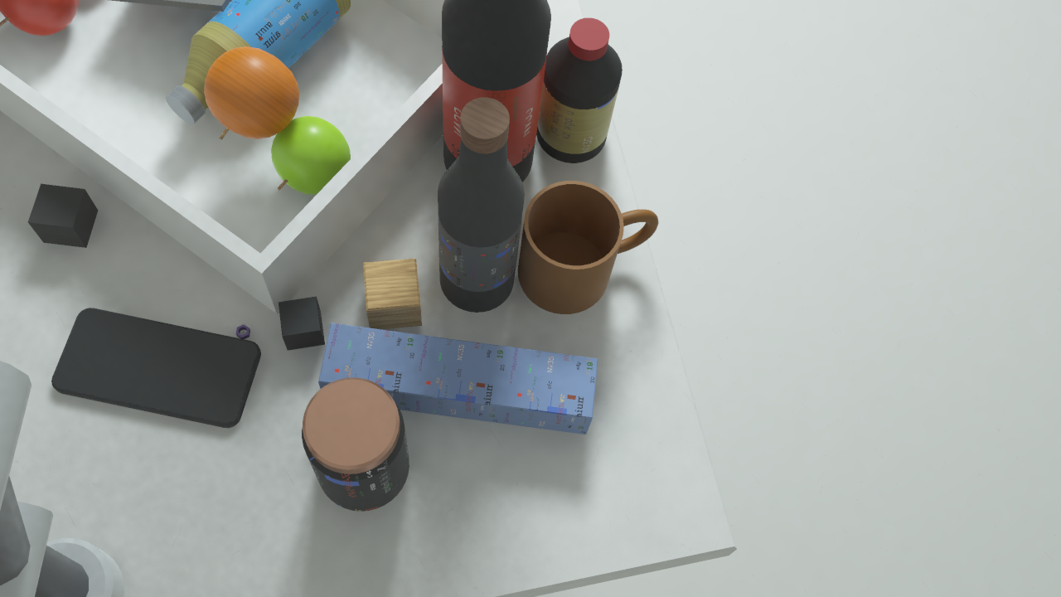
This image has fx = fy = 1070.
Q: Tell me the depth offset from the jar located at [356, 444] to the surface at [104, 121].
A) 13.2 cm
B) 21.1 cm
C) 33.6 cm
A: B
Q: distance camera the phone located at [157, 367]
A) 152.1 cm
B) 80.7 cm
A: B
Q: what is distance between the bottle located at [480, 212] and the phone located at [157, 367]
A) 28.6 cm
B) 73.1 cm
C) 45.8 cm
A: A
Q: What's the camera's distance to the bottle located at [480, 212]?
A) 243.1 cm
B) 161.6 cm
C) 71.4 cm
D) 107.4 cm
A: C
